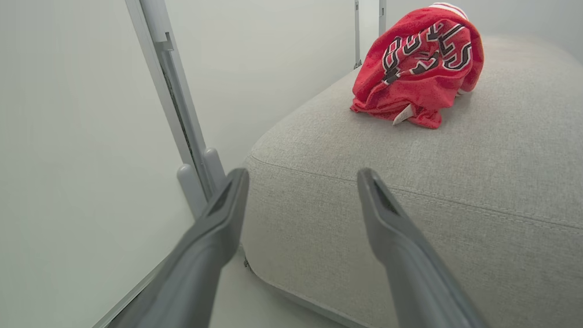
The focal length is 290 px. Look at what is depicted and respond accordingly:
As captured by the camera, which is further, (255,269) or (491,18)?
(491,18)

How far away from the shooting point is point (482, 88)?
0.420 m

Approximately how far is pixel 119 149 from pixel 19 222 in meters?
0.172

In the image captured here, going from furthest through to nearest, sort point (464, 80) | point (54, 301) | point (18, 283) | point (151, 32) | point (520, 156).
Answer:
point (151, 32), point (54, 301), point (18, 283), point (464, 80), point (520, 156)

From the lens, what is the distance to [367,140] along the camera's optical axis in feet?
1.187

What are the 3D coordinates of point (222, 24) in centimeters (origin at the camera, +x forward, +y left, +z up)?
(66.7, 16.3, 33.2)

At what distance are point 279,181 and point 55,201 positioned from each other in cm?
34.8

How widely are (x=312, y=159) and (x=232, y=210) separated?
0.945 ft

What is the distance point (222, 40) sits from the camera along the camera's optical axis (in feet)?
2.216

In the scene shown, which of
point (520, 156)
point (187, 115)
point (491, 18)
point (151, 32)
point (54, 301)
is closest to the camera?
point (520, 156)

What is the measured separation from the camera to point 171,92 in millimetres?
595

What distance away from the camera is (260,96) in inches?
33.06

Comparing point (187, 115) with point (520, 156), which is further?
point (187, 115)

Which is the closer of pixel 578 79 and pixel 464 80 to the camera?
pixel 464 80

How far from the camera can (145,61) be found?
1.733 ft

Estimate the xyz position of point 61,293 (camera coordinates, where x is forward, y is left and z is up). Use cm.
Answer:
(46.8, 36.9, -20.8)

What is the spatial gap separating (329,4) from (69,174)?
1.041 metres

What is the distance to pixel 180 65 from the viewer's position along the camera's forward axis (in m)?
0.594

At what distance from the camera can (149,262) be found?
0.605 metres

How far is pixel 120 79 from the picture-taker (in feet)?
1.632

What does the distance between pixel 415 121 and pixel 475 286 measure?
20.1cm

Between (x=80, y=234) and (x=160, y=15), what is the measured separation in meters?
0.414

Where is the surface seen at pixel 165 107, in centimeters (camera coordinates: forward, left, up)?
(58.2, 25.2, 11.5)
